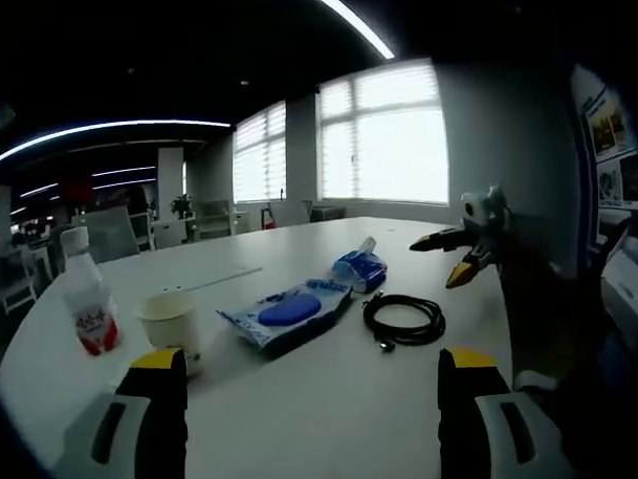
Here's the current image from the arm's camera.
Question: What's the camera's distance to the cup seen at <173, 322>? Tell me briefly.
Answer: The depth is 16.3 centimetres.

Question: Which one is more distant from the lens: the spot at <342, 143> or the spot at <416, 113>? Tell me briefly.
Answer: the spot at <342, 143>

Question: How far is the cup seen at <173, 322> to the spot at <416, 113>? Tell me briefly.
Answer: About 263.0 centimetres apart.

